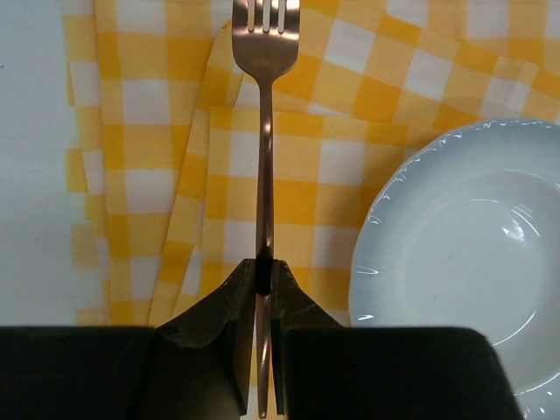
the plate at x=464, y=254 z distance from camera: 8.3 inches
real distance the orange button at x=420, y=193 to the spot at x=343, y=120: not visible
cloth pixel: x=367, y=79
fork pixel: x=264, y=157
